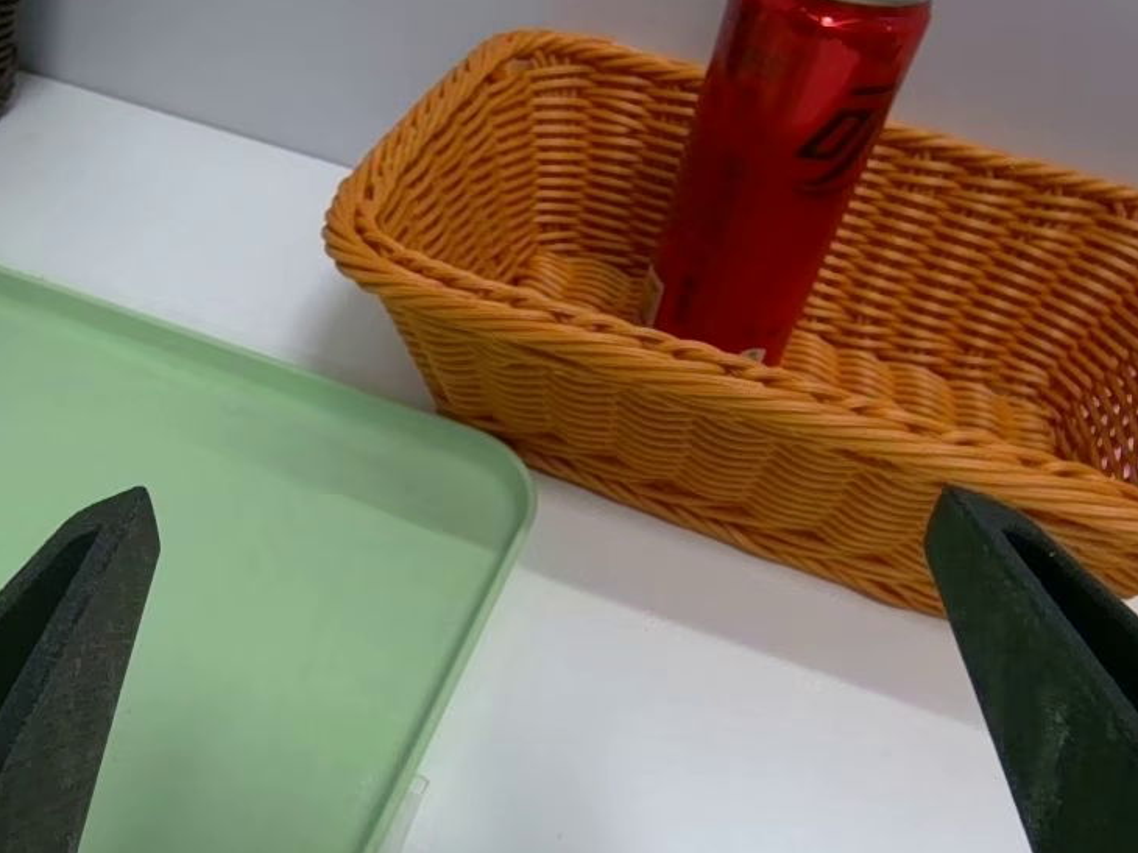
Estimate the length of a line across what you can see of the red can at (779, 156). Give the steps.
Real size ≈ 5.3 cm
Edges: (692, 128), (856, 182)
Size in the image = sqrt((856 - 692)^2 + (182 - 128)^2) = 173 px
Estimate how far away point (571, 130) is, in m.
0.411
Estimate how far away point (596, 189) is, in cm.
42.4
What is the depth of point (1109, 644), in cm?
9.3
